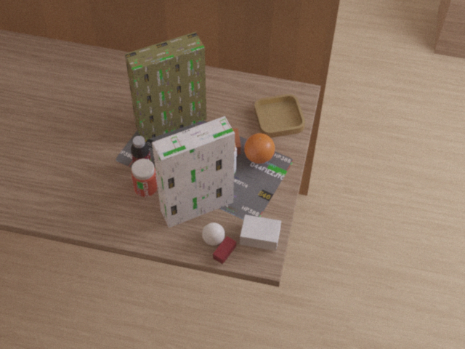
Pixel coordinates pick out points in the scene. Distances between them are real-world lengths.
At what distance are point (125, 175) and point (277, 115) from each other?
46.3 centimetres

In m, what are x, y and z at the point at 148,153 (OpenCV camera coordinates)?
(-0.221, -0.056, 2.056)

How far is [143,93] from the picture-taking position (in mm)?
2006

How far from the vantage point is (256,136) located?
2.09 m

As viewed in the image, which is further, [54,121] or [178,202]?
[54,121]

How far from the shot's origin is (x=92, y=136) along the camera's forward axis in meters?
2.17

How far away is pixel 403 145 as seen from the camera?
3.20m

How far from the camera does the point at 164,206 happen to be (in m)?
1.95

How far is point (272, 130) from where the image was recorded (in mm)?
2160

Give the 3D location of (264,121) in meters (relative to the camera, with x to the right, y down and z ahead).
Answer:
(0.089, -0.149, 2.203)

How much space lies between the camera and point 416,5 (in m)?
3.65

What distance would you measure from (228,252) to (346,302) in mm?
991

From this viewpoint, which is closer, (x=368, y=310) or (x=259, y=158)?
(x=259, y=158)

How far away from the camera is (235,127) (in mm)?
2195

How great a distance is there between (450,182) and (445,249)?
1.012 feet

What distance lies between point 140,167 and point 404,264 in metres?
1.30

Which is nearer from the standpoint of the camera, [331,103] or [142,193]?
[142,193]
